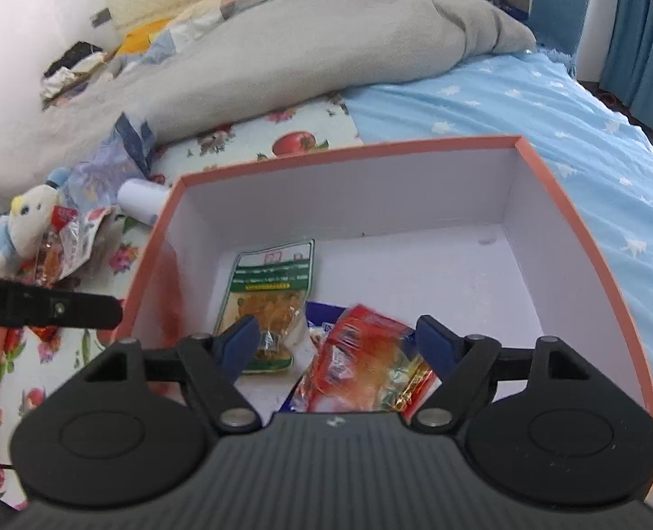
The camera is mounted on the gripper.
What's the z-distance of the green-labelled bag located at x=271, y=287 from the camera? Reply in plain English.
Roughly 13.2 inches from the viewpoint.
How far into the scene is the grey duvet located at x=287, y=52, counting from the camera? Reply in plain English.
About 21.3 inches.
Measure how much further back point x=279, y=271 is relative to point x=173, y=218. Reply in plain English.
It's 2.1 inches deeper.
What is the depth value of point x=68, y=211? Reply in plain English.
17.2 inches from the camera.
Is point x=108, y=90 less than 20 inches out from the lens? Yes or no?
No.
